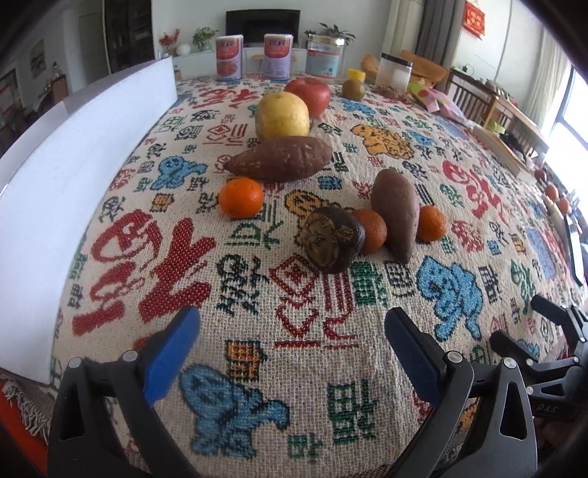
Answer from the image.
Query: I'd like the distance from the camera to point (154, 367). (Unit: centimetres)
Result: It's roughly 6.1 cm from the lens.
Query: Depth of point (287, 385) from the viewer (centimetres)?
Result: Approximately 10.5 cm.
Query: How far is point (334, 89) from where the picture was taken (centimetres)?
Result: Its depth is about 41.5 cm.
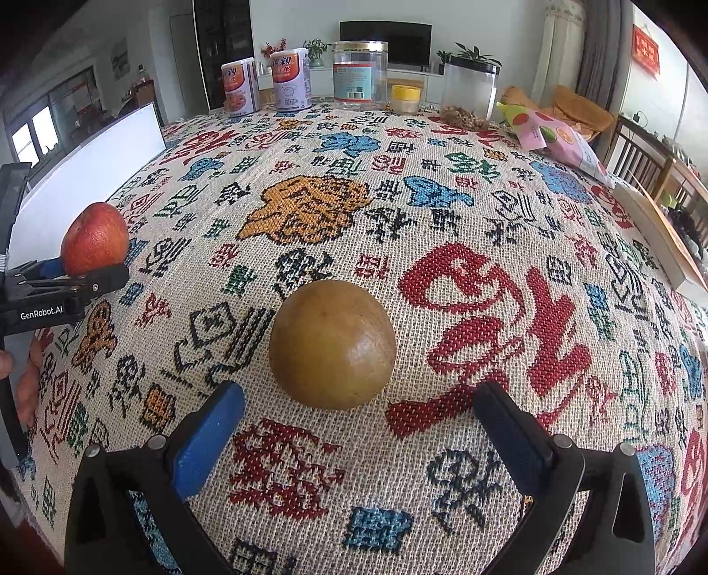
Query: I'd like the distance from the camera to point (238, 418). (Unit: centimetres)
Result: It's roughly 9.7 cm from the lens.
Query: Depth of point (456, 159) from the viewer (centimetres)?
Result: Approximately 24.5 cm.
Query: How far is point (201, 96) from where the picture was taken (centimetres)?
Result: Its depth is about 273.6 cm.
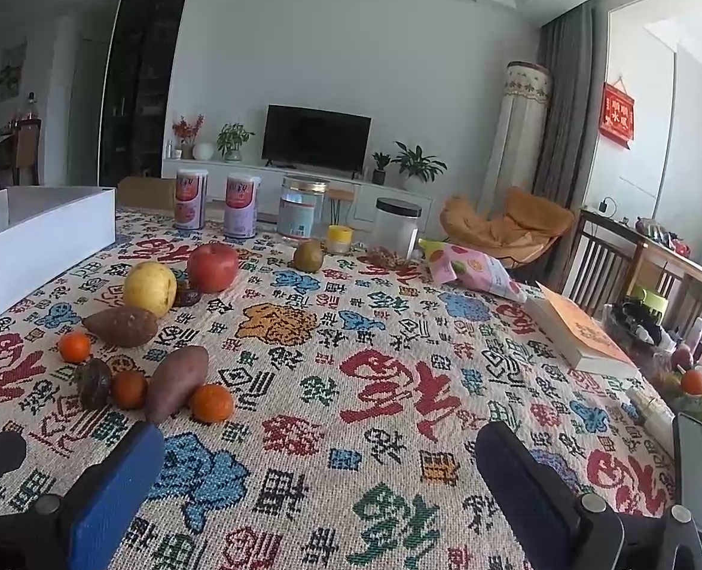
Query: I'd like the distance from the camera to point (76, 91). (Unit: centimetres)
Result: It's roughly 306.7 cm from the lens.
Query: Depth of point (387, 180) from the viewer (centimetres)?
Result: Approximately 296.5 cm.
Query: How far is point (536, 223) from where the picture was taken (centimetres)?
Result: Its depth is about 220.0 cm.
